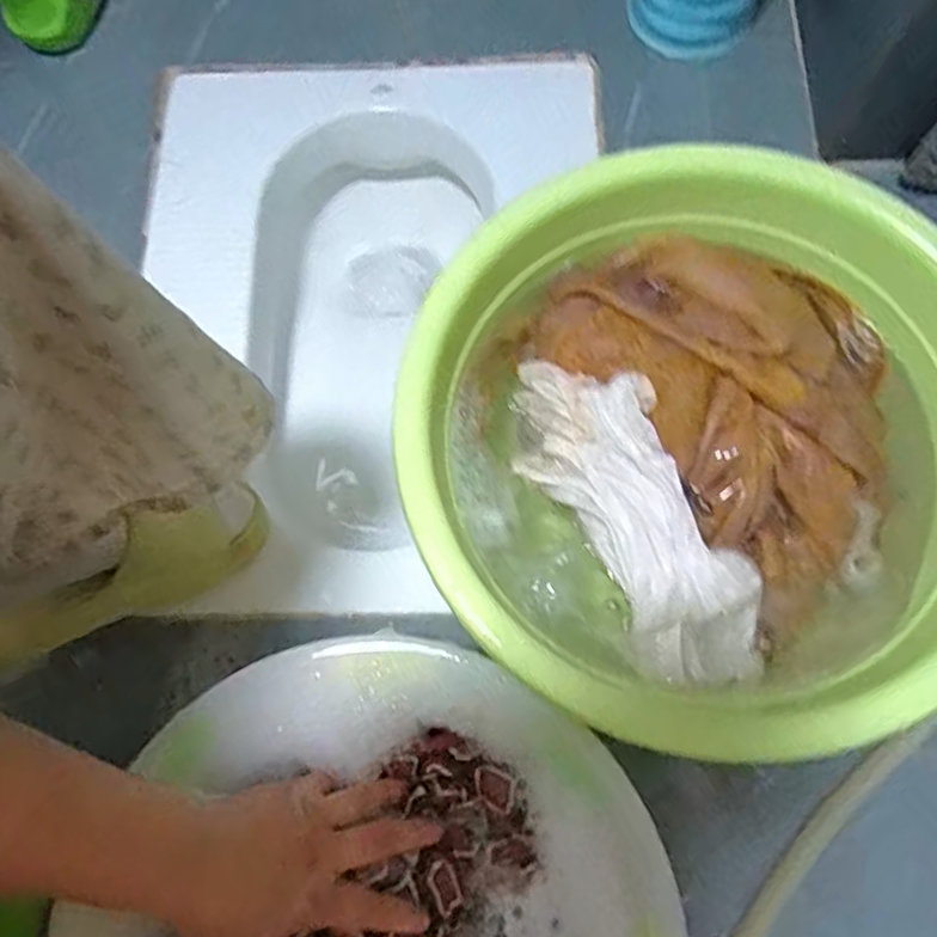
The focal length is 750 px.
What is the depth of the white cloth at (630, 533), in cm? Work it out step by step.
Opposite edges: (545, 361), (727, 684)
Actual size ≈ 24.5 cm
Apparent size = sqrt((727 - 545)^2 + (684 - 361)^2) = 371 px
Depth = focal length * actual size / apparent size = 750 * 24.5 / 371 = 49.5 cm
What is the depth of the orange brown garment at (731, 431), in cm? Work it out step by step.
Opposite edges: (558, 279), (818, 605)
Actual size ≈ 29.4 cm
Apparent size = sqrt((818 - 558)^2 + (605 - 279)^2) = 417 px
Depth = focal length * actual size / apparent size = 750 * 29.4 / 417 = 52.9 cm
